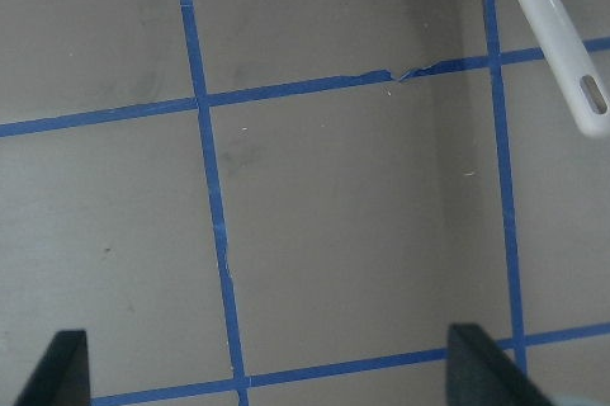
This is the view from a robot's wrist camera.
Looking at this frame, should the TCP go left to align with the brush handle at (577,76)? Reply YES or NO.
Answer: NO
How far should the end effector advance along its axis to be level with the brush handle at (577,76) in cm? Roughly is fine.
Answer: 24
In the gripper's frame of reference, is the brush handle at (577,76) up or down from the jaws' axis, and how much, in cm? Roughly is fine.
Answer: up by 7
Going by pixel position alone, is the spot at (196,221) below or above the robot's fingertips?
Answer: above
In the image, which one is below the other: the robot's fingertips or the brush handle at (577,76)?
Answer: the robot's fingertips
